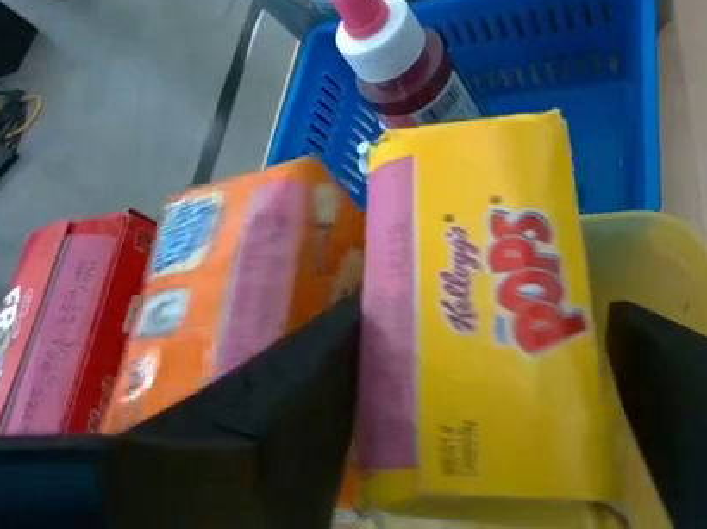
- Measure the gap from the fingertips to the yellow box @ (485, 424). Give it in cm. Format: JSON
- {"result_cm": 3.0}
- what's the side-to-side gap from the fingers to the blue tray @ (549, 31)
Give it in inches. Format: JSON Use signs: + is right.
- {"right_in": 1.4}
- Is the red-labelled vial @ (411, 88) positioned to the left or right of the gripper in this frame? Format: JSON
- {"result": "left"}
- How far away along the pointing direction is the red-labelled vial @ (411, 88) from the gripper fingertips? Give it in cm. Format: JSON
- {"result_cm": 9.6}
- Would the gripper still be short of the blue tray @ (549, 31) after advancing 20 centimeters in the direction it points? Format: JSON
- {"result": false}
